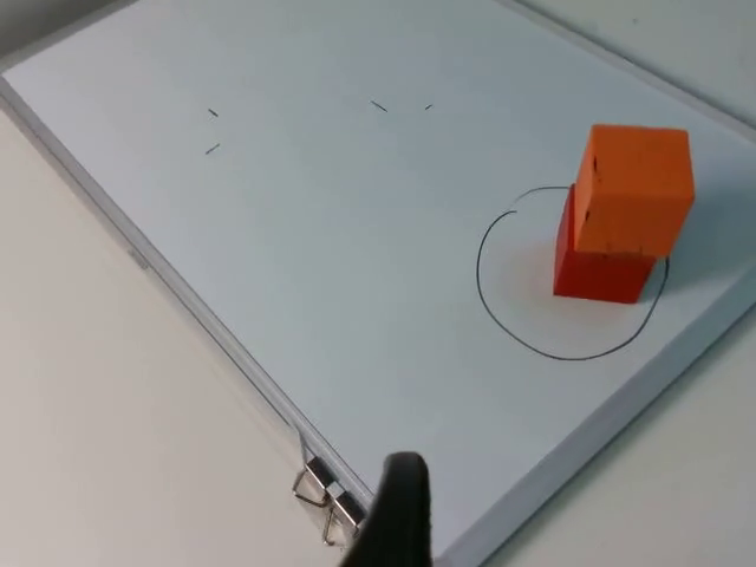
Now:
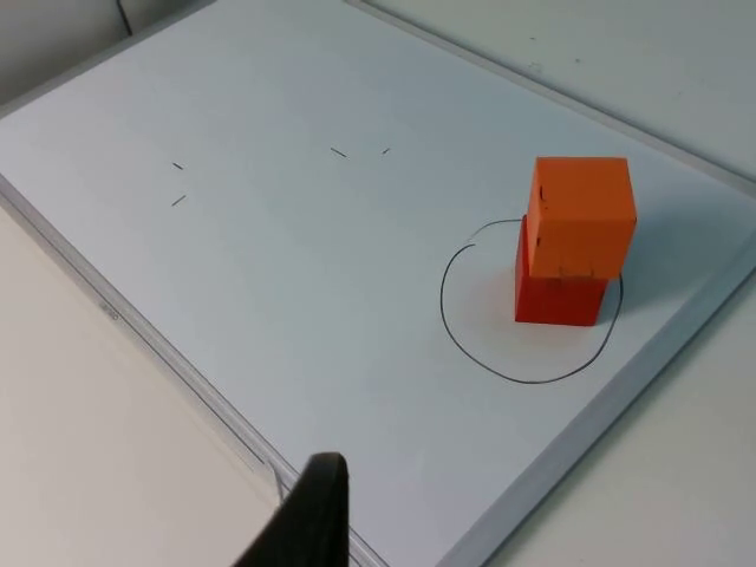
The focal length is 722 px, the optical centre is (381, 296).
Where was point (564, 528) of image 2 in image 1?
[590, 510]
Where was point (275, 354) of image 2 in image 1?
[305, 313]
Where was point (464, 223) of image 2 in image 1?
[506, 188]
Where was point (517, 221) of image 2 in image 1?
[563, 189]
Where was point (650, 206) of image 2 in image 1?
[705, 181]
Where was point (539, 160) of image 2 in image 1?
[595, 127]
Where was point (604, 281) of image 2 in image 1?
[652, 259]
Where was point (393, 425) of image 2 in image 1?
[422, 394]
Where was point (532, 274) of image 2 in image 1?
[577, 248]
